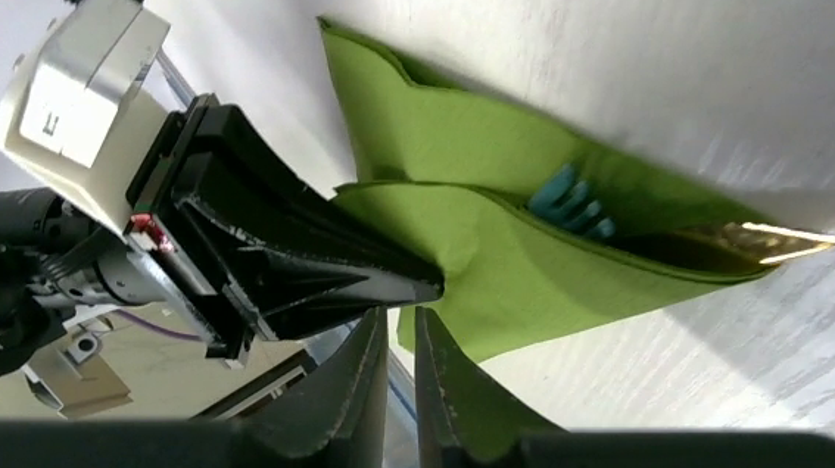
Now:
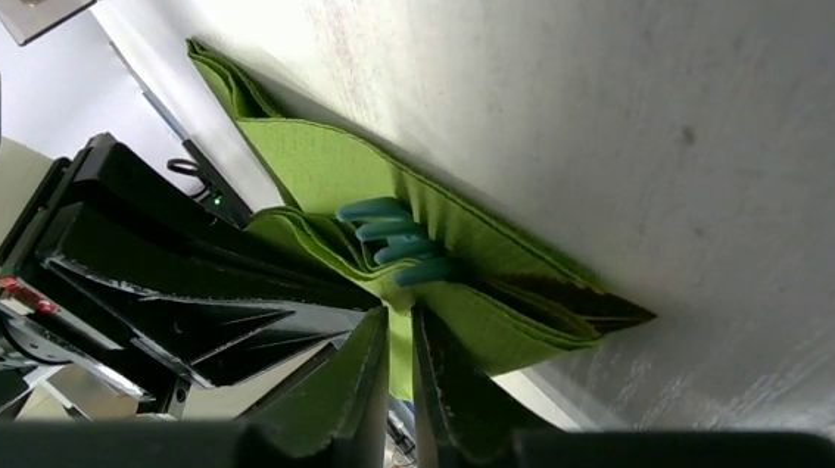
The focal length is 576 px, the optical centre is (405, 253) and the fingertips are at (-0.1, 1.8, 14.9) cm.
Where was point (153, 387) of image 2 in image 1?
[226, 334]
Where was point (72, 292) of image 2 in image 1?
[192, 233]
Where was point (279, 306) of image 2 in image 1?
[356, 271]
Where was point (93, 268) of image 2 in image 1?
[219, 213]
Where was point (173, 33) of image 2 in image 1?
[289, 10]
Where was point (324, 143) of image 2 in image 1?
[497, 120]
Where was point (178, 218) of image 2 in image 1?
[277, 181]
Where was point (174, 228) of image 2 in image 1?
[272, 189]
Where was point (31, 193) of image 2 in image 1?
[152, 141]
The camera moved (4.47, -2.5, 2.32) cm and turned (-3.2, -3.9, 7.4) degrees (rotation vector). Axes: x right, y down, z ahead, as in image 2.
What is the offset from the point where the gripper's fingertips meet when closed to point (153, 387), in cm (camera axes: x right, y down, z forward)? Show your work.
Match in image 1: (226, 334)
Lens distortion: small
Corrected for the turn = (226, 334) rotated by (3.2, 3.9, -7.4) degrees = (279, 320)
Disparity in x = 279 - 153 = 126 px
Pixels from centre = 279 - 405 = -126 px
Depth = (focal length * move right - pixels from centre * move ahead) / disparity = (576 * 4.47 - (-126) * 2.32) / 126 = (2574.72 - (-292.32)) / 126 = 2867.04 / 126 = 22.8 cm
Right of the camera = (x - centre x) * depth / focal length = (153 - 405) * 22.8 / 576 = -10.0 cm
Down from the camera = (y - centre y) * depth / focal length = (387 - 253) * 22.8 / 576 = 5.3 cm
From the fingertips = (right, down, depth) - fingertips = (-10.0, 5.3, 22.8) - (-0.1, 1.8, 14.9) = (-9.9, 3.5, 7.9) cm
Would closing now pinch that exact spot? no
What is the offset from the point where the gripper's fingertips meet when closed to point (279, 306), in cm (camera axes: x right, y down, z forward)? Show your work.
Match in image 1: (356, 271)
Lens distortion: small
Corrected for the turn = (356, 271) rotated by (3.2, 3.9, -7.4) degrees = (396, 243)
Disparity in x = 396 - 279 = 117 px
Pixels from centre = 396 - 405 = -9 px
Depth = (focal length * move right - pixels from centre * move ahead) / disparity = (576 * 4.47 - (-9) * 2.32) / 117 = (2574.72 - (-20.88)) / 117 = 2595.6 / 117 = 22.2 cm
Right of the camera = (x - centre x) * depth / focal length = (279 - 405) * 22.2 / 576 = -4.9 cm
Down from the camera = (y - centre y) * depth / focal length = (306 - 253) * 22.2 / 576 = 2.0 cm
From the fingertips = (right, down, depth) - fingertips = (-4.9, 2.0, 22.2) - (-0.1, 1.8, 14.9) = (-4.8, 0.2, 7.3) cm
Would closing now pinch that exact spot? no
